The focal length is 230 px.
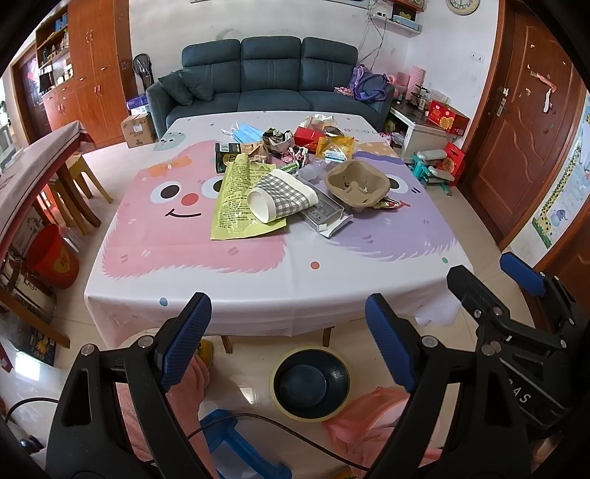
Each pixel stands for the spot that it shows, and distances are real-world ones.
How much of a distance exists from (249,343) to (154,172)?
73.8 centimetres

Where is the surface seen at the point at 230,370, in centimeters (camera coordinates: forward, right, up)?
(77.3, -23.6, -54.7)

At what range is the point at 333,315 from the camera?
12.69 inches

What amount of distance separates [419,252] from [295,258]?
0.697ft

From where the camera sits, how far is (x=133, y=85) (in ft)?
5.585

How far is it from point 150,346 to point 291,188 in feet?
1.045

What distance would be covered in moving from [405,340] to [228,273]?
262 millimetres

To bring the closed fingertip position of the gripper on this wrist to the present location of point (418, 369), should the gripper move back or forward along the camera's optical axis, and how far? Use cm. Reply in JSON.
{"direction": "back", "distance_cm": 7.0}

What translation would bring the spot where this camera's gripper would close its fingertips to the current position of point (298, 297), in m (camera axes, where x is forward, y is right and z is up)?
(0.155, 0.011, -0.047)

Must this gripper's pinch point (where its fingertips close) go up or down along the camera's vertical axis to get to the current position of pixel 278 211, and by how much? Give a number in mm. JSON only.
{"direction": "up", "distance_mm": 67}

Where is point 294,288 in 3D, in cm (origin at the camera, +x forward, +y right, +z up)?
(29.2, 0.6, -7.2)

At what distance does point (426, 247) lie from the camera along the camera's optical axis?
35.0cm

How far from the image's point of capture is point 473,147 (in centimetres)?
159.2

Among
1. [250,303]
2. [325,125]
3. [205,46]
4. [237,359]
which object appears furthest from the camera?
[205,46]

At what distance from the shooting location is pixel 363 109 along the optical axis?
5.838 feet

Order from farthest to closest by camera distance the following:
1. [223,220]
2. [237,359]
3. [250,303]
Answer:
[237,359], [223,220], [250,303]

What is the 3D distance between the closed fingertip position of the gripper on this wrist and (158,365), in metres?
0.084

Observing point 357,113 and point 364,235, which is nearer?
point 364,235

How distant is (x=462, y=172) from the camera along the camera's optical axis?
1799 mm

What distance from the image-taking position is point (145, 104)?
5.589 ft

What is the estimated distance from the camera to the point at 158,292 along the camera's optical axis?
272 mm

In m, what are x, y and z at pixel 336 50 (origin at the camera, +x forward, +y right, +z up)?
(1.829, 0.502, 1.971)

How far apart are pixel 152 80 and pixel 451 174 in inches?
131.43

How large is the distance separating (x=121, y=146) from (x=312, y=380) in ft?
8.912

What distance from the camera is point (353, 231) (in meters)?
0.362

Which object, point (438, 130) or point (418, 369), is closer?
point (418, 369)

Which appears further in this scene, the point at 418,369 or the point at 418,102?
the point at 418,102
